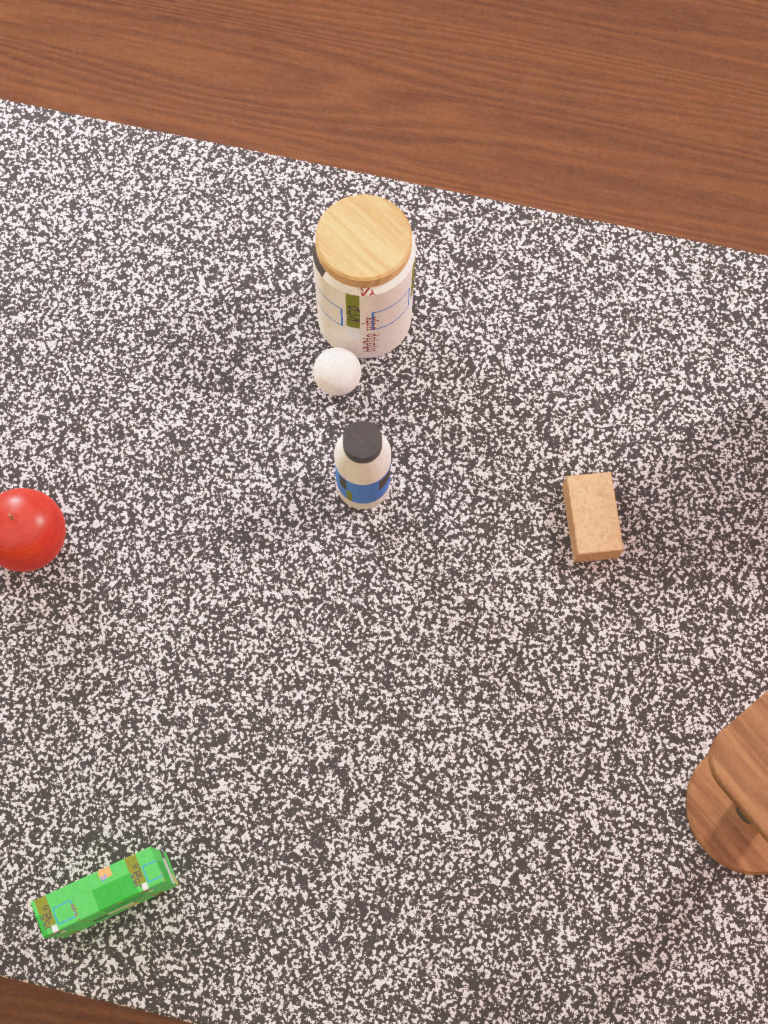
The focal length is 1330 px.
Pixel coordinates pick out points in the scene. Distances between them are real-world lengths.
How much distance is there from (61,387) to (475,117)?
42.32 inches

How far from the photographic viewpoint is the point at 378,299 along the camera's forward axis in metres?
1.023

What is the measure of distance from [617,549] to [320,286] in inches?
12.32

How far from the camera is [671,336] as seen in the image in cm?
113.9

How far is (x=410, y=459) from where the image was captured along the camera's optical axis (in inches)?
43.45

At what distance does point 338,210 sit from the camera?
3.322 ft

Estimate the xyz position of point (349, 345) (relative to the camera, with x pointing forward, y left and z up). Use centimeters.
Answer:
(110.4, 2.9, 13.8)

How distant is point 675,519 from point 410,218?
351 millimetres

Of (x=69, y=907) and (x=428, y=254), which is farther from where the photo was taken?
(x=428, y=254)

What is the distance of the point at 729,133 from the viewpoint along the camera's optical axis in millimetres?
1984

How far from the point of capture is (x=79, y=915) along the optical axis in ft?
3.018

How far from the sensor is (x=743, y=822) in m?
1.010

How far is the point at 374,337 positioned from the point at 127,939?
0.505 meters

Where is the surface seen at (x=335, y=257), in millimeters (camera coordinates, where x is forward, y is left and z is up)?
(1001, 36, 191)

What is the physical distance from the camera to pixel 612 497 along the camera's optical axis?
106.8cm

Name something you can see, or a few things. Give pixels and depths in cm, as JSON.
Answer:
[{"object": "bottle", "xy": [362, 465], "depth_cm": 100.8}]

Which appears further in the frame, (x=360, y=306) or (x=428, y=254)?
(x=428, y=254)

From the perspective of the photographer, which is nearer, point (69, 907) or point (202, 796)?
point (69, 907)
